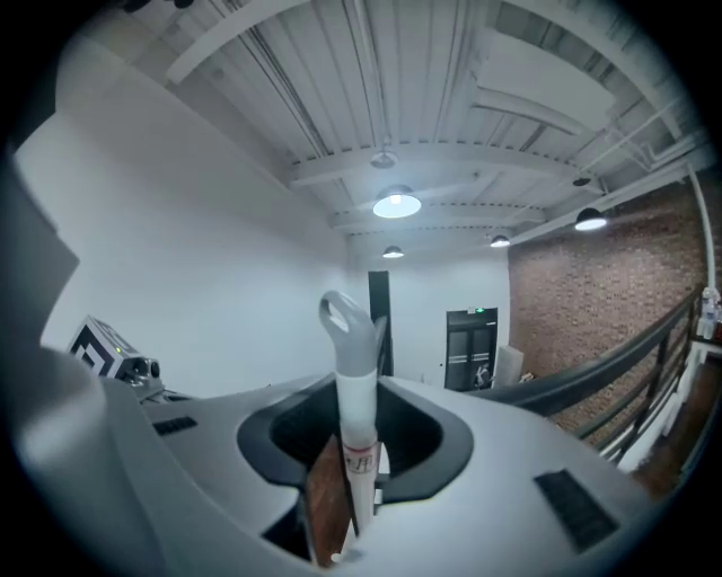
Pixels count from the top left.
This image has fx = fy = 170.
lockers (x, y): Not in this picture.
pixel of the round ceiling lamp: 396,204
